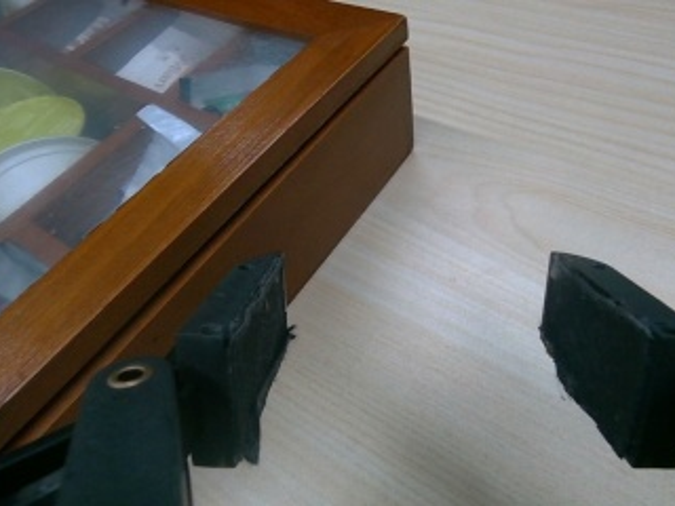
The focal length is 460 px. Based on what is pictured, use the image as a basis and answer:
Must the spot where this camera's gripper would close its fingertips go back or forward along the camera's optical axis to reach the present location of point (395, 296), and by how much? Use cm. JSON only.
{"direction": "forward", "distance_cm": 5.9}

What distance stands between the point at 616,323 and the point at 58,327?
0.117 metres

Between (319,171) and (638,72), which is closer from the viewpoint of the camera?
(319,171)

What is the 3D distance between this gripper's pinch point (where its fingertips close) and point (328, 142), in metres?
0.064

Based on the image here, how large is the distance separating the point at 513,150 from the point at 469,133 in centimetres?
2.3

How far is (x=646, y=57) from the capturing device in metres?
0.219

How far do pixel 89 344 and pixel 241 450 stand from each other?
0.060 m

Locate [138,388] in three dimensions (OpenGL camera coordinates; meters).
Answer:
(-0.026, -0.018, -0.063)

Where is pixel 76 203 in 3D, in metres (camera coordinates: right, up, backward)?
(-0.081, 0.016, -0.150)

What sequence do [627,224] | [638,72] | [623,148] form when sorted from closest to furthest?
[627,224], [623,148], [638,72]

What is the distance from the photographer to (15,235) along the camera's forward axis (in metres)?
0.147

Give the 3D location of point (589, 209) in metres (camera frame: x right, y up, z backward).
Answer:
(0.101, 0.017, -0.175)

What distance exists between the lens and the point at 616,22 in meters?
0.239

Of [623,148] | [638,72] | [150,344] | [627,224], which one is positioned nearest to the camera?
[150,344]

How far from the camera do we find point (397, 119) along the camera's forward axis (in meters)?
0.186

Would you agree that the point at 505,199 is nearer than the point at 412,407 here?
No

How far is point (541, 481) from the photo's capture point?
12.7cm

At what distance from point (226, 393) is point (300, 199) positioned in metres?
0.093

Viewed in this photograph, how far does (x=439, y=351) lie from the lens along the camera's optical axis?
15.5 centimetres

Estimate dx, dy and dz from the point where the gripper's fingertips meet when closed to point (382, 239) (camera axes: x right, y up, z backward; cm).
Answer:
(0.1, 1.2, -7.5)

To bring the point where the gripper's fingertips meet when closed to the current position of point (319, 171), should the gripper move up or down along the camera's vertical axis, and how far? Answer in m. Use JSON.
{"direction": "up", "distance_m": 0.034}

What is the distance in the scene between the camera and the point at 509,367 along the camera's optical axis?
0.484ft

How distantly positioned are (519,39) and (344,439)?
22.6cm

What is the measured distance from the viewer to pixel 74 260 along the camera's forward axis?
0.405ft

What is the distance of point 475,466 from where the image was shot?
0.437 feet

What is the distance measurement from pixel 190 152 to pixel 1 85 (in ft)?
0.410

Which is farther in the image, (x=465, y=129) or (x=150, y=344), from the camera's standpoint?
(x=465, y=129)
